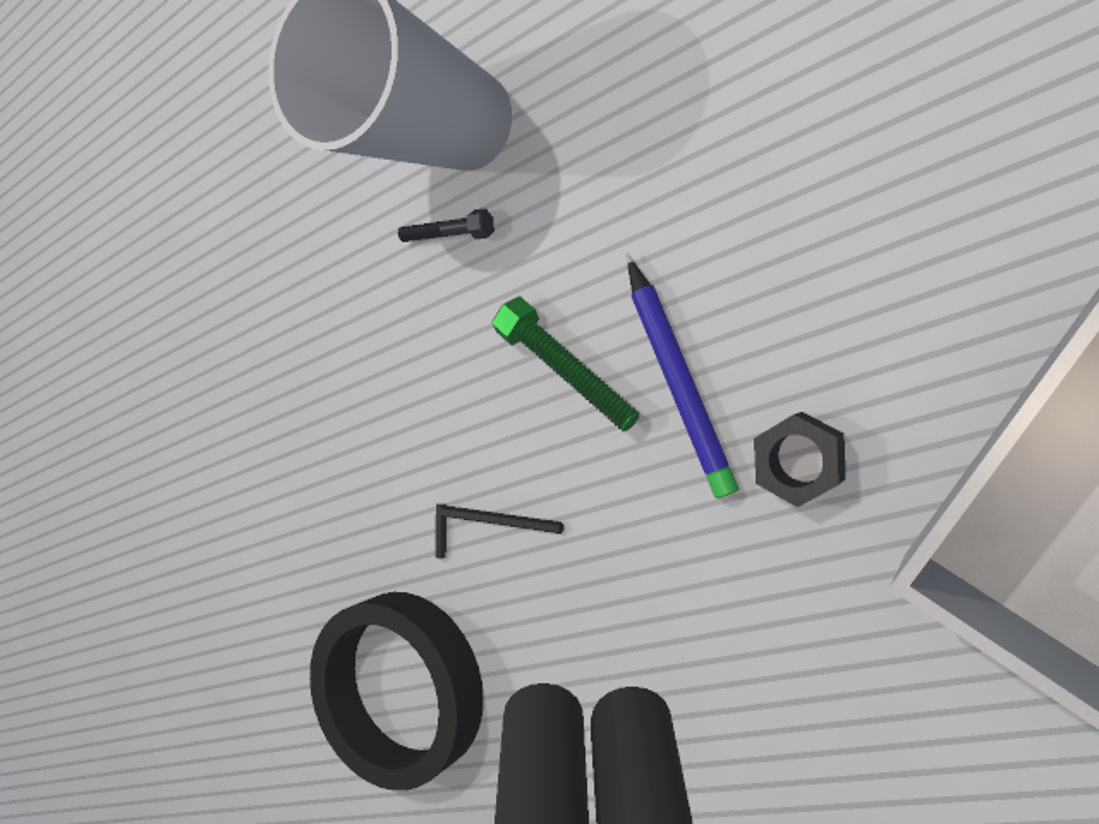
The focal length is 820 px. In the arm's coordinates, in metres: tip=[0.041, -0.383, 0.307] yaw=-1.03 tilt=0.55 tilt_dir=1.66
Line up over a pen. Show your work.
Pen: pixel (680, 383)
Spot straight below the gripper: (827, 505)
Gap right in the image: about -0.062 m
Gap up in the image: about 0.046 m
Image right, in the arm's axes = (cos(yaw), sin(yaw)) = (cos(-1.03), sin(-1.03)) = (0.515, -0.857)
Image up, in the arm's axes = (-sin(yaw), cos(yaw)) = (0.857, 0.515)
Move = gap right * image right + gap up * image up = -0.062 * (0.515, -0.857) + 0.046 * (0.857, 0.515) = (0.007, 0.077) m
Goal = tip + move = (0.041, -0.383) + (0.007, 0.077) = (0.048, -0.306) m
Distance to move = sqrt(0.007^2 + 0.077^2) = 0.077 m
Lined up before moving (within 0.02 m)? 0.077 >= 0.02, so no
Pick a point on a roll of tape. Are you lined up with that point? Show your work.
Roll of tape: pixel (349, 706)
Spot straight below the gripper: (827, 505)
Gap right in the image: about -0.243 m
Gap up in the image: about -0.147 m
Image right, in the arm's axes = (cos(yaw), sin(yaw)) = (cos(-1.03), sin(-1.03)) = (0.515, -0.857)
Image up, in the arm's axes = (-sin(yaw), cos(yaw)) = (0.857, 0.515)
Move = gap right * image right + gap up * image up = -0.243 * (0.515, -0.857) + (-0.147) * (0.857, 0.515) = (-0.251, 0.133) m
Goal = tip + move = (0.041, -0.383) + (-0.251, 0.133) = (-0.210, -0.250) m
Distance to move = sqrt((-0.251)^2 + 0.133^2) = 0.284 m
Lined up (within 0.02 m)? 0.284 >= 0.02, so no
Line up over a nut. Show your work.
Nut: pixel (780, 478)
Spot straight below the gripper: (827, 505)
Gap right in the image: about -0.017 m
Gap up in the image: about 0.010 m
Image right, in the arm's axes = (cos(yaw), sin(yaw)) = (cos(-1.03), sin(-1.03)) = (0.515, -0.857)
Image up, in the arm's axes = (-sin(yaw), cos(yaw)) = (0.857, 0.515)
Move = gap right * image right + gap up * image up = -0.017 * (0.515, -0.857) + 0.010 * (0.857, 0.515) = (0.000, 0.020) m
Goal = tip + move = (0.041, -0.383) + (0.000, 0.020) = (0.041, -0.363) m
Distance to move = sqrt(0.000^2 + 0.020^2) = 0.02000 m
Lined up before moving (within 0.02 m)? 0.02000 >= 0.02, so no
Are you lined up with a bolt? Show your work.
Bolt: pixel (558, 359)
Spot straight below the gripper: (827, 505)
Gap right in the image: about -0.120 m
Gap up in the image: about 0.052 m
Image right, in the arm's axes = (cos(yaw), sin(yaw)) = (cos(-1.03), sin(-1.03)) = (0.515, -0.857)
Image up, in the arm's axes = (-sin(yaw), cos(yaw)) = (0.857, 0.515)
Move = gap right * image right + gap up * image up = -0.120 * (0.515, -0.857) + 0.052 * (0.857, 0.515) = (-0.017, 0.130) m
Goal = tip + move = (0.041, -0.383) + (-0.017, 0.130) = (0.024, -0.253) m
Distance to move = sqrt((-0.017)^2 + 0.130^2) = 0.131 m
Lined up (within 0.02 m)? 0.131 >= 0.02, so no
